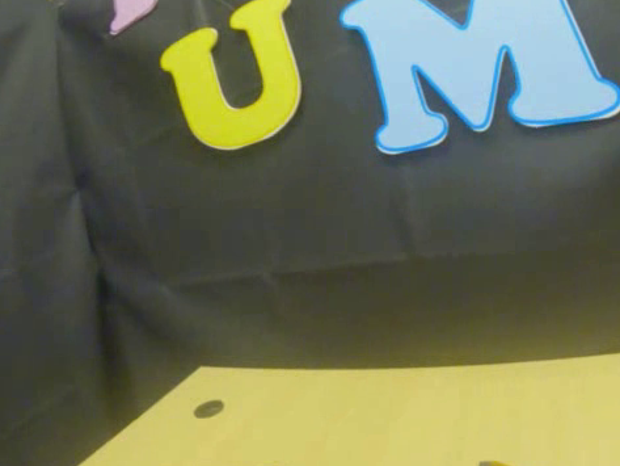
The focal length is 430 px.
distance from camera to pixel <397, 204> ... 0.65 m
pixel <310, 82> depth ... 0.68 m
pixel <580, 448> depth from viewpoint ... 0.33 m
